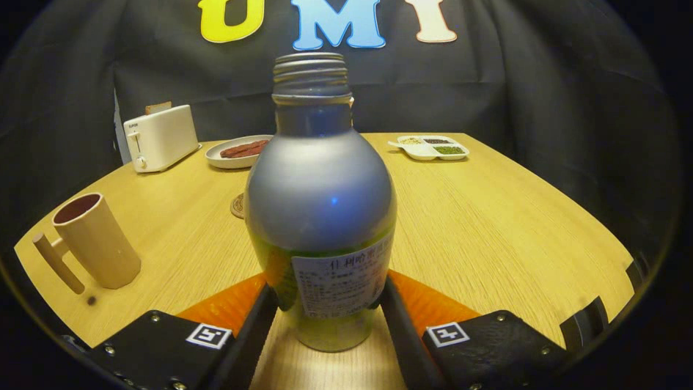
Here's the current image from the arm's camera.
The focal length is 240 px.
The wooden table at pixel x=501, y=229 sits 22.0 centimetres from the camera.
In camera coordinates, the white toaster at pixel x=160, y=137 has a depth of 46.7 centimetres.
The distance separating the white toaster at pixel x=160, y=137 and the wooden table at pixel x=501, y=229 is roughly 72.2 centimetres.
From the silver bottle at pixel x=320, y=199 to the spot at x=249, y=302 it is 7.5 centimetres.
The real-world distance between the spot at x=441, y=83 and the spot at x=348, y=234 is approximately 79.4 centimetres.
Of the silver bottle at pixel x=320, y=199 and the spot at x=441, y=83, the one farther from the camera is the spot at x=441, y=83.
